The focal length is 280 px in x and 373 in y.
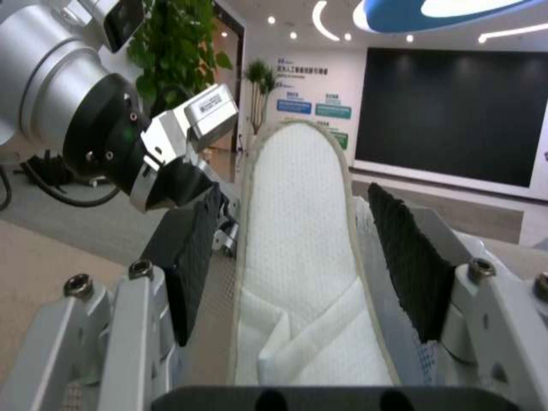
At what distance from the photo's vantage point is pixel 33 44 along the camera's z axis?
0.165 m

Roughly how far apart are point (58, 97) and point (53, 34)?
30mm

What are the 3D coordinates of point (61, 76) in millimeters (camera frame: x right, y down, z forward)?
(-132, -59, 170)

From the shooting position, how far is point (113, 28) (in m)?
0.208

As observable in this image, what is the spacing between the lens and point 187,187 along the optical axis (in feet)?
0.621

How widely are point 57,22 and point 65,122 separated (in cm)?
5.0

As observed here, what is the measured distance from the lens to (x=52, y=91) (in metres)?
0.168

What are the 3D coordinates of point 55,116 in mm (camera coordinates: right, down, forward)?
(-136, -41, 170)

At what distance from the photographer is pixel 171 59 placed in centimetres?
231.8

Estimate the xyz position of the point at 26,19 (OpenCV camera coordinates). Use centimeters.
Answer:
(-14.9, -8.3, 16.6)

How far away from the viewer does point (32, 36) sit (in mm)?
165

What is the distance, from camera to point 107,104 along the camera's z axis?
0.591 feet

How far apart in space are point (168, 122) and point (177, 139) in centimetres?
1.2

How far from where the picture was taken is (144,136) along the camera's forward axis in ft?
0.602

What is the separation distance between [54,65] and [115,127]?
4.0cm

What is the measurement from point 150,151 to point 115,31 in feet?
0.294

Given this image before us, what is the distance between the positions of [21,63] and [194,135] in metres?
0.103

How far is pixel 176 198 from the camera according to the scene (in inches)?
7.45
